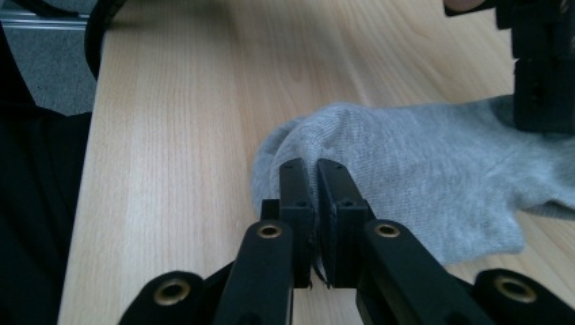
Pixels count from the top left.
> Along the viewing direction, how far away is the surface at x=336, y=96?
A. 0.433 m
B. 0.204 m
B. 0.204 m
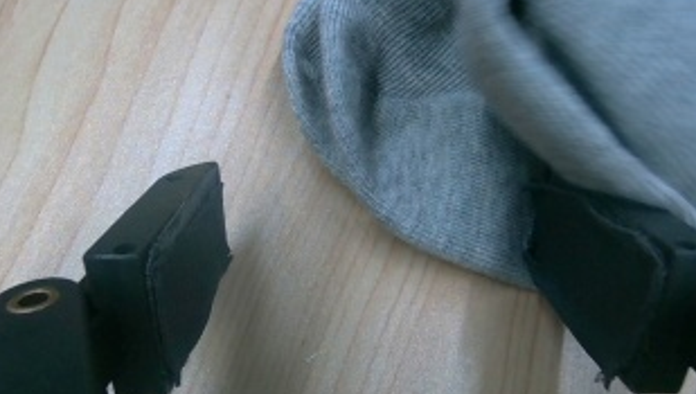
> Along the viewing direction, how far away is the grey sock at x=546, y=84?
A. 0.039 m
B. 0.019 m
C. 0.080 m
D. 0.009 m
C. 0.080 m
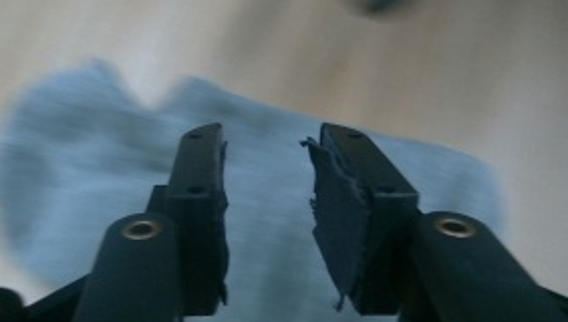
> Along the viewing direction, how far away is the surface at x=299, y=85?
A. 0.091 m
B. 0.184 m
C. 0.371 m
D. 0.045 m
B. 0.184 m
